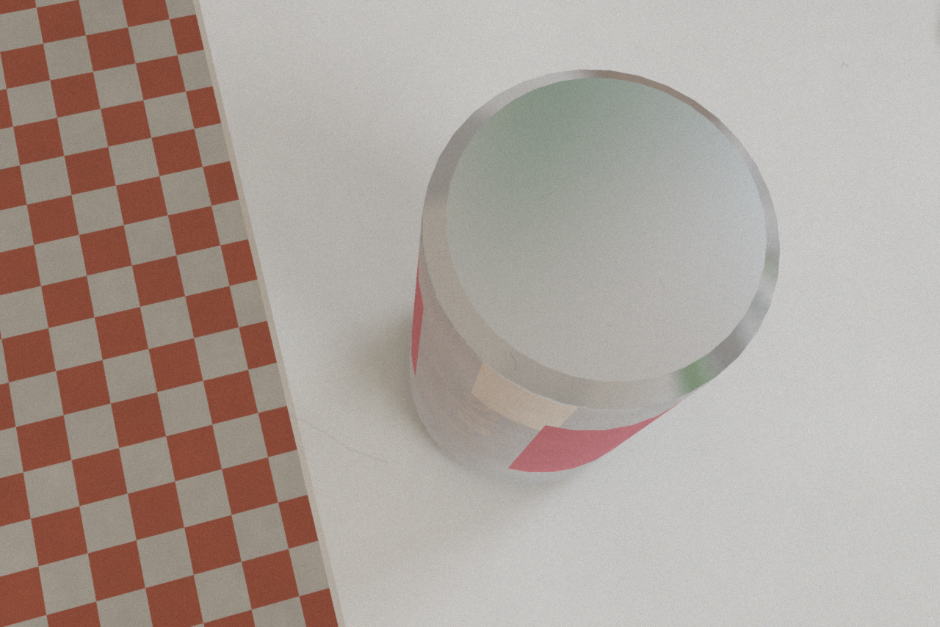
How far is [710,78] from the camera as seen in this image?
0.330m

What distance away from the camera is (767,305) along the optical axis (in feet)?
0.600

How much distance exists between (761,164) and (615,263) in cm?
16.3

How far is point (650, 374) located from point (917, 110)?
0.211 m

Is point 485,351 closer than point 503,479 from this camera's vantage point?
Yes

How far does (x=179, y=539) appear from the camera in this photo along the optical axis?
3.597 ft

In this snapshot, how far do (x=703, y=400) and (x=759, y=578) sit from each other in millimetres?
53

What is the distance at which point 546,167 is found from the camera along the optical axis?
18.3 centimetres

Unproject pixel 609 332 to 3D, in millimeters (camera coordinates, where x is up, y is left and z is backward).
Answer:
(-3, -24, -176)

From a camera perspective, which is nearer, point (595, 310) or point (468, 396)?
point (595, 310)

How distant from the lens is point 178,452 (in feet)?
3.680

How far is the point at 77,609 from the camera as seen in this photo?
106.9cm

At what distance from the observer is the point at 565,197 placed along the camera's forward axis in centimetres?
18.2

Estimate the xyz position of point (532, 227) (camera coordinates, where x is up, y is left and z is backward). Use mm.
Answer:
(15, -11, -180)

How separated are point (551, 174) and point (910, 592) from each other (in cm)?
18.6

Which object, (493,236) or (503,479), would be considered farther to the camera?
(503,479)

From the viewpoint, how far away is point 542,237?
0.589 ft

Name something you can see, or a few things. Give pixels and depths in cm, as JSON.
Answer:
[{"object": "can", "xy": [582, 271], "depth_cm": 17.8}]
